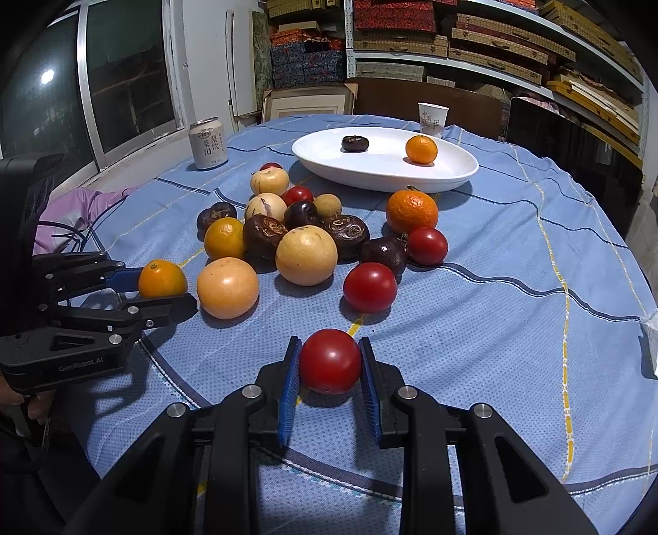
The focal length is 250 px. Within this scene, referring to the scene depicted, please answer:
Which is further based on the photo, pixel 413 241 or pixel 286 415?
pixel 413 241

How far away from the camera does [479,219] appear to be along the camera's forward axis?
231mm

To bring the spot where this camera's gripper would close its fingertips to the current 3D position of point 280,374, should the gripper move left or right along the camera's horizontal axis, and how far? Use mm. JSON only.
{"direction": "left", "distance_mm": 20}

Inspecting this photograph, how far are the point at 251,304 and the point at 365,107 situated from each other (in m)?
1.47

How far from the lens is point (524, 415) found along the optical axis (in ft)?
0.30

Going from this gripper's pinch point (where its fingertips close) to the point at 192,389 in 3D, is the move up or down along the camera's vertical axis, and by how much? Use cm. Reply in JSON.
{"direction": "down", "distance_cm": 2.3}

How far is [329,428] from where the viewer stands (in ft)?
0.33

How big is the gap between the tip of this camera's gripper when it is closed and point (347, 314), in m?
0.03

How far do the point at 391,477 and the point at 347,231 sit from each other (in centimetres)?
15.7

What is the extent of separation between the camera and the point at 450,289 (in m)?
0.17

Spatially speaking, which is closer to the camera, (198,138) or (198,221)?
(198,221)

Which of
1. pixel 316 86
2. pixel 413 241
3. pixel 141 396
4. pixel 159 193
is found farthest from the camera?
pixel 316 86

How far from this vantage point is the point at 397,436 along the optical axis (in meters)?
0.06

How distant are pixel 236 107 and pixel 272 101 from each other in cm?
24.5

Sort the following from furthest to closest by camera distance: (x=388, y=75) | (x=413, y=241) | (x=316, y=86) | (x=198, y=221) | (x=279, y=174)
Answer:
(x=316, y=86) → (x=388, y=75) → (x=279, y=174) → (x=198, y=221) → (x=413, y=241)

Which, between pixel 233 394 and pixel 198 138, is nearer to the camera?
pixel 233 394

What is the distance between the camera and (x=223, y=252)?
0.575 feet

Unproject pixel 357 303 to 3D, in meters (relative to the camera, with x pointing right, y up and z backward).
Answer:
(0.015, -0.013, -0.145)

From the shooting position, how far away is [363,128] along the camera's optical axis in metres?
0.39

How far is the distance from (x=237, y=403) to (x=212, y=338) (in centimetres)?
8.4

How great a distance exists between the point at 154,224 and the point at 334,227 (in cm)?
23.0

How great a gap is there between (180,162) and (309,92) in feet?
3.97

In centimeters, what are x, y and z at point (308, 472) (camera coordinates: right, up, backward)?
(-1.0, -8.2, -8.5)

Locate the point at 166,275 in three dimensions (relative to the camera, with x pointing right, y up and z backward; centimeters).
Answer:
(-10.6, 0.4, -13.9)

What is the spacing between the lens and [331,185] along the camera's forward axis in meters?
0.29

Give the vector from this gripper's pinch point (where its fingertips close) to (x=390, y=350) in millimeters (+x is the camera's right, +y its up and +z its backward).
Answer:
(31, -2, -4)

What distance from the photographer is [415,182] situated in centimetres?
22.0
